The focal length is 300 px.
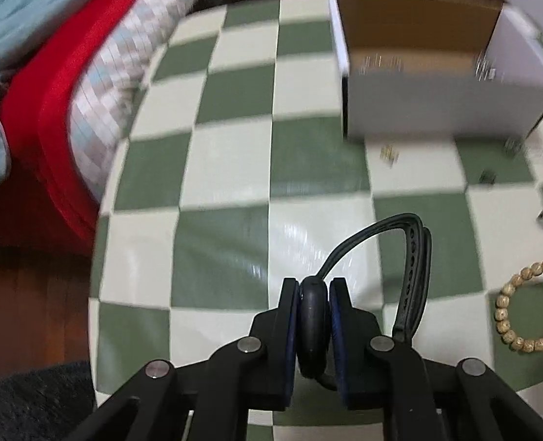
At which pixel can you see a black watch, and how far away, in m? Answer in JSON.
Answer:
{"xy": [412, 262], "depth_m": 0.121}

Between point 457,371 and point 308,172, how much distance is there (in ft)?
0.615

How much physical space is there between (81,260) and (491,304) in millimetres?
974

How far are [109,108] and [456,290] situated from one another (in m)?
0.407

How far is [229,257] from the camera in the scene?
8.55 inches

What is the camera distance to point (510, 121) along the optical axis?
7.05 inches

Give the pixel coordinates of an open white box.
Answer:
[436,72]

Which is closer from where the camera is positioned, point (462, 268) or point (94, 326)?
point (462, 268)

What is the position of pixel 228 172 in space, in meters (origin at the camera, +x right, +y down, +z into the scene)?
(-0.036, -0.039, 0.243)

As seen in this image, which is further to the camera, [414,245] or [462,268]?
[462,268]

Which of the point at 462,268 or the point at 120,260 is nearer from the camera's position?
the point at 462,268

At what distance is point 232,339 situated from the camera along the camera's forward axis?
19.5cm

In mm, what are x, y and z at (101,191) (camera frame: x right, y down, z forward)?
(-231, -36, 357)

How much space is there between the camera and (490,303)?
163 millimetres

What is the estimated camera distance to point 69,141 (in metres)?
0.307

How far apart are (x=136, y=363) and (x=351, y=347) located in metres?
0.199

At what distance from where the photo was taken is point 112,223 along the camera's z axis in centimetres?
25.2

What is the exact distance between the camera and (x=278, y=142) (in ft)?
0.798

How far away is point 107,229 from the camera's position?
251 mm
